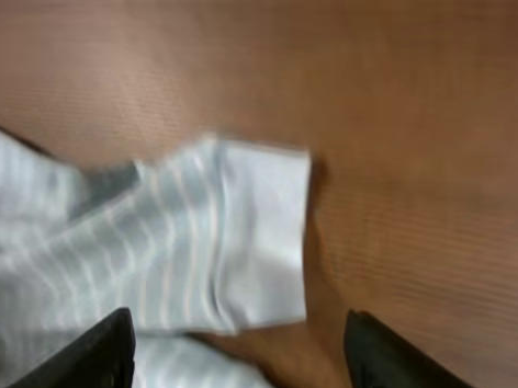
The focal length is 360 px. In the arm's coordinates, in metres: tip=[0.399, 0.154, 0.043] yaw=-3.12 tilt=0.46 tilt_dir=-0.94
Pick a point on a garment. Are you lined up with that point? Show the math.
Garment: pixel (45, 242)
Going straight down, the gripper lands at: (283, 275)
Error right in the picture ≈ -0.124 m
Error up in the picture ≈ 0.006 m
Picture right, in the arm's axes = (cos(yaw), sin(yaw)) = (cos(-3.12), sin(-3.12)) = (-1.000, -0.022)
Picture up, in the arm's axes = (-sin(yaw), cos(yaw)) = (0.022, -1.000)
Move = error right · picture right + error up · picture up = -0.124 · (-1.000, -0.022) + 0.006 · (0.022, -1.000) = (0.124, -0.003) m
Goal = tip + move = (0.399, 0.154) + (0.124, -0.003) = (0.523, 0.151) m
Distance to move = √(0.124² + (-0.003)²) = 0.124 m
Lined up (within 0.02 m)? 0.124 ≥ 0.02, so no
